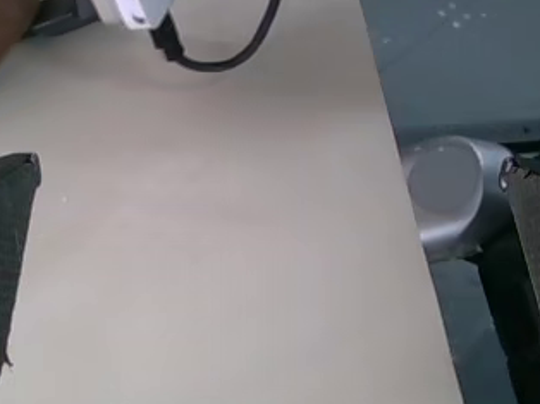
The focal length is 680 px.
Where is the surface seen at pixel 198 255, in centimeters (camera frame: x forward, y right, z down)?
(33.3, -3.5, 2.6)

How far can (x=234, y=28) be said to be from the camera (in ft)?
1.32

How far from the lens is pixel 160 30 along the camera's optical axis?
0.33 metres

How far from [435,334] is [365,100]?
13.9 cm

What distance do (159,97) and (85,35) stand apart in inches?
2.40

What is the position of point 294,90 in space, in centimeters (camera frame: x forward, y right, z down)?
(39.2, 1.4, -6.5)

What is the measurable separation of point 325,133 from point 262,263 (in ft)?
0.29

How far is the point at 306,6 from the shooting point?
425 millimetres

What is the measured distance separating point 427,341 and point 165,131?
0.553 ft

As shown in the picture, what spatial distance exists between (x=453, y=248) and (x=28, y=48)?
1.149ft

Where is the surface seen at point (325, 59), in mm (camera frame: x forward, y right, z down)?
(409, 33, -87)

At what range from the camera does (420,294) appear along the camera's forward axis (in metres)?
0.35

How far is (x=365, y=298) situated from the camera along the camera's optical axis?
343 mm

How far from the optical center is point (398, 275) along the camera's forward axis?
35.4 centimetres

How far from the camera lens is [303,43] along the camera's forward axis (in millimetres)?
410

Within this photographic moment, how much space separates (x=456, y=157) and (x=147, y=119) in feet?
0.93

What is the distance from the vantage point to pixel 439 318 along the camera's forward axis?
348mm

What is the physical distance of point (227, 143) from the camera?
0.37 meters
